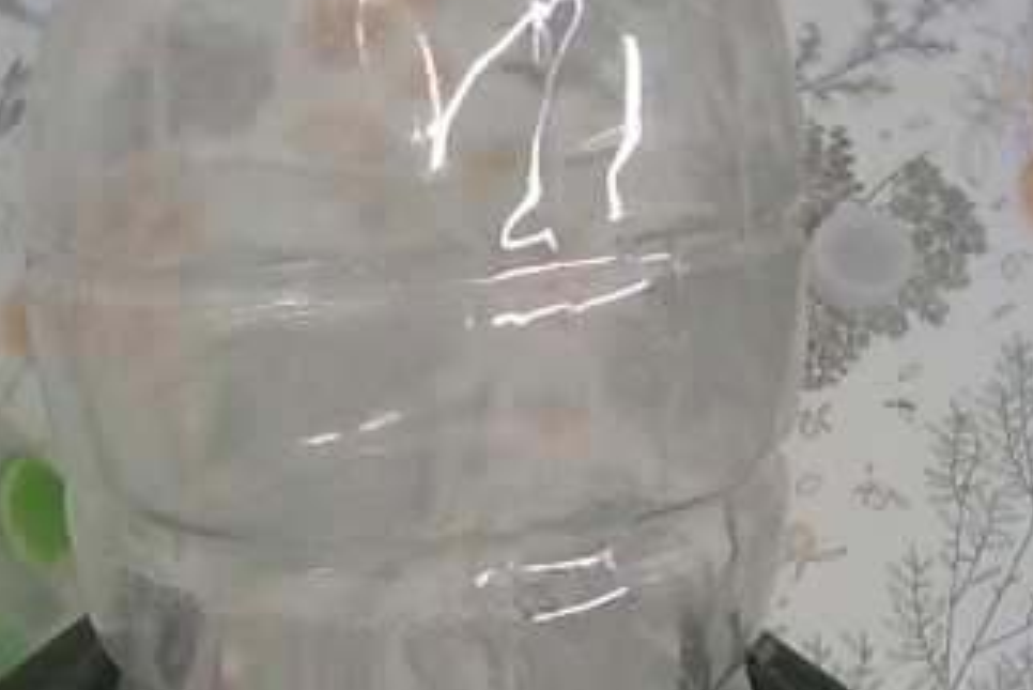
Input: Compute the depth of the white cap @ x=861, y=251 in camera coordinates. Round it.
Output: 0.40 m.
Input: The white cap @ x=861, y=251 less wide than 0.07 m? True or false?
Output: True.
